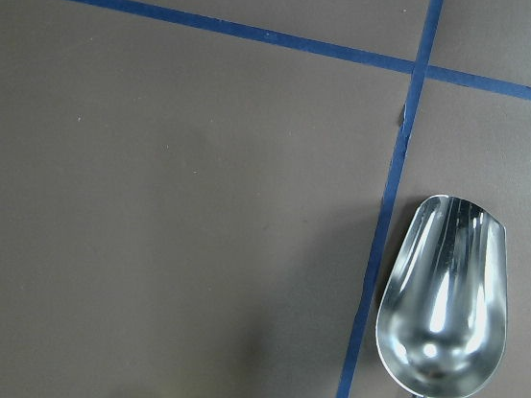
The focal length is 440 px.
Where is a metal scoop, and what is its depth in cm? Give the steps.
Position in the image: (444, 297)
Edge pixels: (383, 296), (506, 296)
Size in the image = 506 - 383 = 123 px
Real size ≈ 9.6 cm
Distance = focal length * real size / size in the image = 440 * 9.6 / 123 = 34.3 cm
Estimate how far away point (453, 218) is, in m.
0.351
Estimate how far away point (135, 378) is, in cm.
37.7
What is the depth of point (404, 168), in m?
0.359
